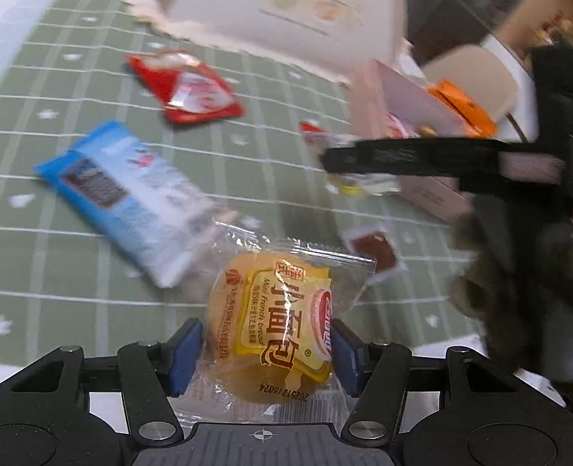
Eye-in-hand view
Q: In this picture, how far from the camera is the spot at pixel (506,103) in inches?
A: 43.5 inches.
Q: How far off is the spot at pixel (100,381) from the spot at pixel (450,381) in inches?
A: 3.5 inches.
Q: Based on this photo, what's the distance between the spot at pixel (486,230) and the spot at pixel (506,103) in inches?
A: 50.5 inches.
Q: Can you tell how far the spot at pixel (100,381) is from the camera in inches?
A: 3.1 inches.
